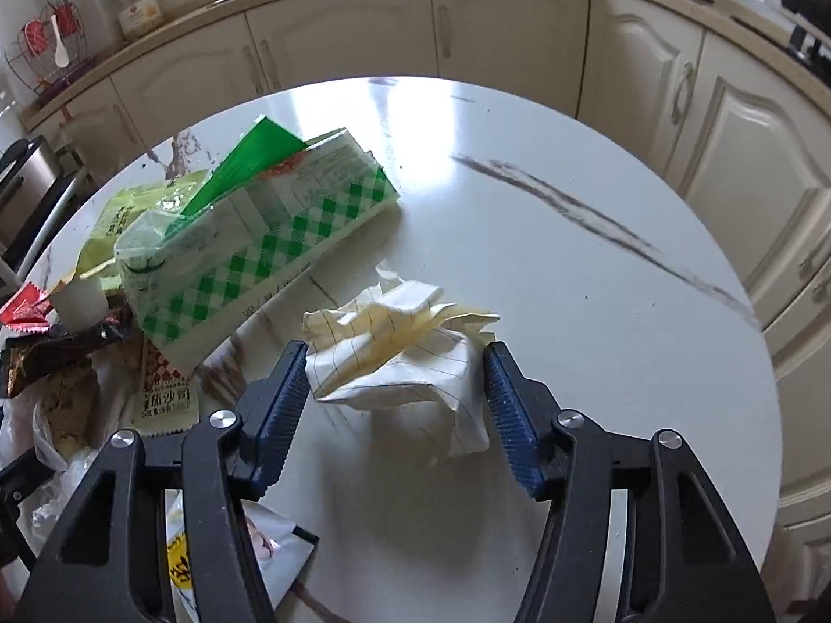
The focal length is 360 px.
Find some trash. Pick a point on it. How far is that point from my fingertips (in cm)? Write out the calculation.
Where the fingertips would meet: pixel (395, 361), depth ≈ 12.9 cm
Trash: pixel (392, 347), depth ≈ 10.4 cm
Ahead = object depth − fingertip depth = 10.4 − 12.9 = -2.5 cm
Right of the fingertips ≈ -0.1 cm
Down from the fingertips ≈ -1.1 cm
Straight-line distance = √(ahead² + right² + down²) = √((-2.5)² + (-0.1)² + (-1.1)²) = 2.7 cm
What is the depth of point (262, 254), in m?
0.146
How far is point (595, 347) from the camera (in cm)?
12.3
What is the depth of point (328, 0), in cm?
62.6
